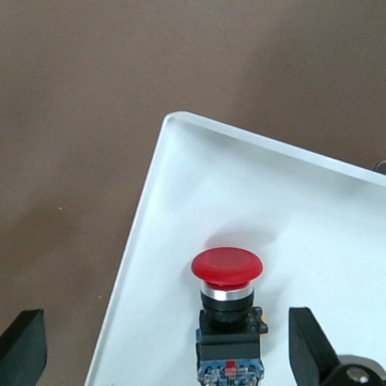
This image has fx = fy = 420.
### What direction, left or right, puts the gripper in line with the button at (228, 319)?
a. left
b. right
b. right

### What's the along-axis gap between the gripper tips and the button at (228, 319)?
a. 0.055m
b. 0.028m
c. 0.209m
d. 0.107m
a. 0.055m

